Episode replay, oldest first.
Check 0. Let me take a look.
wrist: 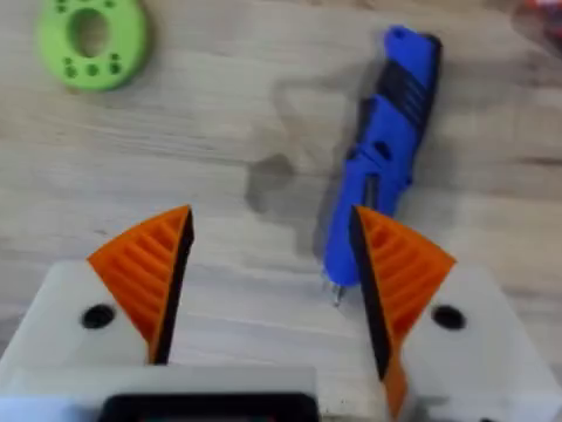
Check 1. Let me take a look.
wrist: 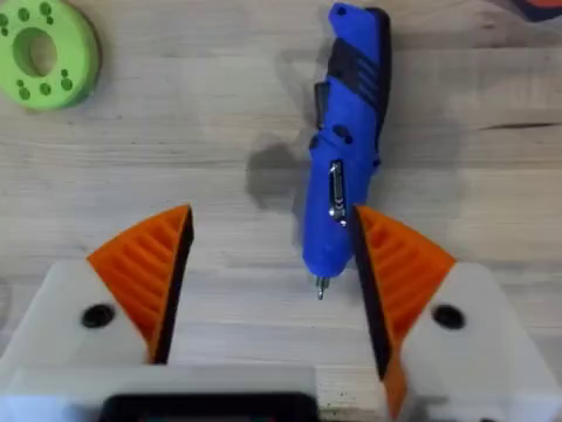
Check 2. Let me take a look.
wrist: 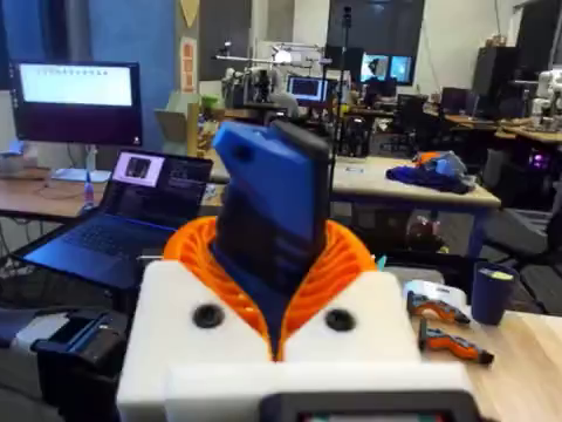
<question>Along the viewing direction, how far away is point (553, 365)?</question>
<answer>Estimated at 73 centimetres.</answer>
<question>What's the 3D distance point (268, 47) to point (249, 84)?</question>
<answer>Straight line: 161 centimetres.</answer>
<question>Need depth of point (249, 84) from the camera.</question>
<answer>Close to 384 centimetres.</answer>
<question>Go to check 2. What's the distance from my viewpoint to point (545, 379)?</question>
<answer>It's roughly 70 centimetres from the lens.</answer>
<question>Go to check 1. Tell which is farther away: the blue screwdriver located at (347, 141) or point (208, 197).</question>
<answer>Point (208, 197) is further away.</answer>
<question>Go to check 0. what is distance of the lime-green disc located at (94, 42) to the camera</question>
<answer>35 centimetres from the camera.</answer>
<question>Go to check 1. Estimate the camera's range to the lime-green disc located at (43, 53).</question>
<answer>Its depth is about 35 centimetres.</answer>
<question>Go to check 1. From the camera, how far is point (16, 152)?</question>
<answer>Looks like 38 centimetres.</answer>
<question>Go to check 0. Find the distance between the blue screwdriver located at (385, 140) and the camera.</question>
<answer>It's roughly 32 centimetres from the lens.</answer>
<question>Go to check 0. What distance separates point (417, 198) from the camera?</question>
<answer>I'd estimate 37 centimetres.</answer>
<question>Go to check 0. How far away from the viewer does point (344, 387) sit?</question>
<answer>Roughly 41 centimetres.</answer>
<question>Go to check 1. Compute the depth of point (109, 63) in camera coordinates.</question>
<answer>35 centimetres.</answer>
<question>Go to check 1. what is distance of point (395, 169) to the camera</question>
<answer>36 centimetres, roughly.</answer>
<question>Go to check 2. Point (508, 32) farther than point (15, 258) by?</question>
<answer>473 centimetres more distance.</answer>
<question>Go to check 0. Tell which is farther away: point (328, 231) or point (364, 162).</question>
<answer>Point (328, 231) lies farther out.</answer>
